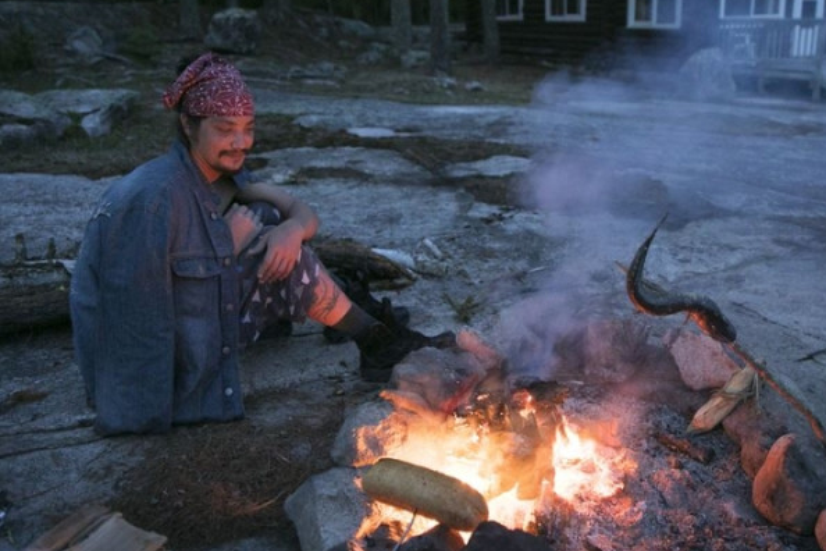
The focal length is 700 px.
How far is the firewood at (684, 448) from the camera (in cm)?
231.4
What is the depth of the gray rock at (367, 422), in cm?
228.5
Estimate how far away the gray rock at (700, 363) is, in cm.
257.4
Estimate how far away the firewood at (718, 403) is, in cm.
238.3
